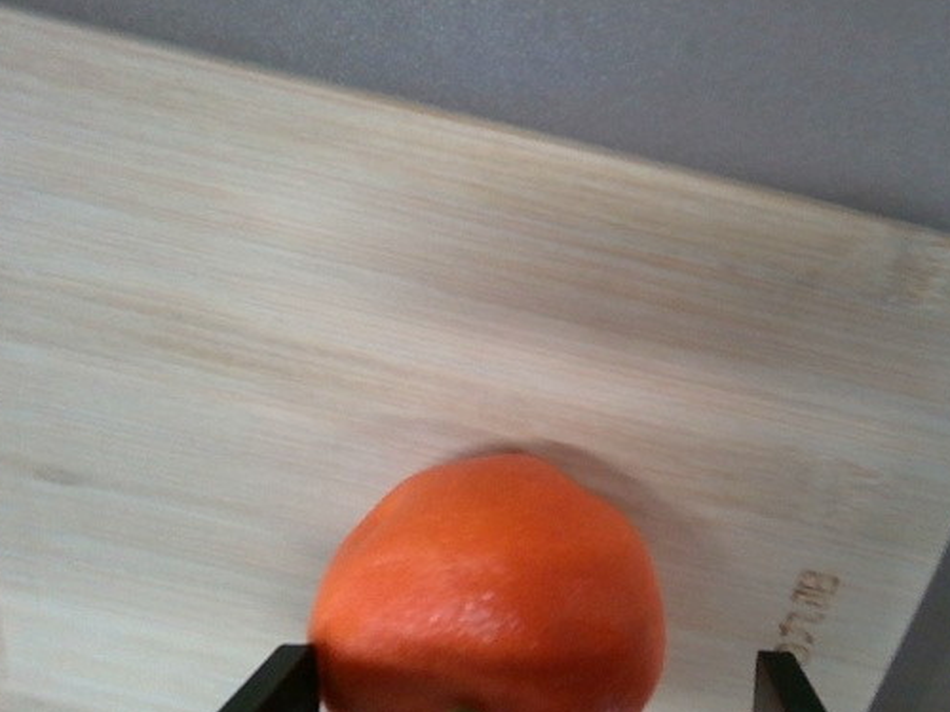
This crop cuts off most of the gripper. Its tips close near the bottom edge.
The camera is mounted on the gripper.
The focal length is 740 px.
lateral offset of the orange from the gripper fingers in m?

left 0.007

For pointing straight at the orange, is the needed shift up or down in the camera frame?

up

